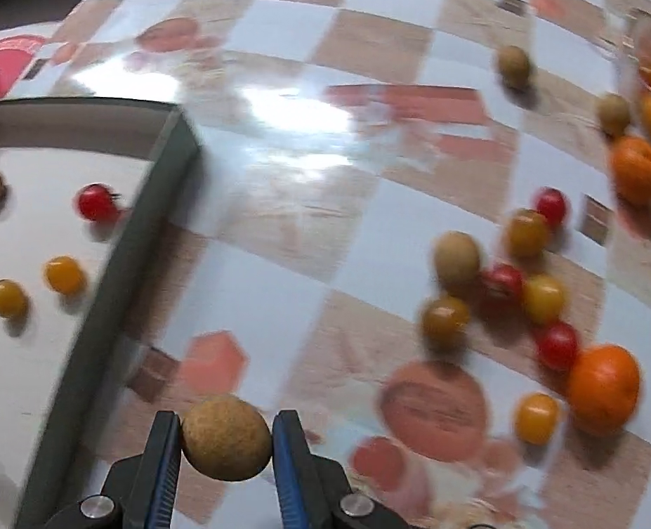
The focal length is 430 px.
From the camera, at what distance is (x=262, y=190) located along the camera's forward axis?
8.77 inches

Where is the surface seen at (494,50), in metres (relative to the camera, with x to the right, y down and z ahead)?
(0.118, -0.140, 0.246)

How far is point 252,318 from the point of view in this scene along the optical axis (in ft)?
0.655

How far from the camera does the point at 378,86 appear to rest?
0.788 feet

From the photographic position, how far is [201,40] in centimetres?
27.1

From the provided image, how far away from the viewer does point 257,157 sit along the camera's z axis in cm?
23.1

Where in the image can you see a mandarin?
[603,380]

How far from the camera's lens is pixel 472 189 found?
213 millimetres

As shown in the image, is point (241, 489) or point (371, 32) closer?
point (241, 489)

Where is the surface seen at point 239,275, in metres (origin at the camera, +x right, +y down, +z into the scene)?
(-0.042, 0.005, 0.208)

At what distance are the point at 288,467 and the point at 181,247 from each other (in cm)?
15.4

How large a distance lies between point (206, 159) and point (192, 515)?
0.616ft

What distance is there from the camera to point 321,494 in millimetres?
77

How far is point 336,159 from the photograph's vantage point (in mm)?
225

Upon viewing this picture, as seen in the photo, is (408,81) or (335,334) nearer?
(335,334)

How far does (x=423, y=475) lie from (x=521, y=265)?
0.108 m

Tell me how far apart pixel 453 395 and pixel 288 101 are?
0.180 metres

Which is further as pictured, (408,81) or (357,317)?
(408,81)
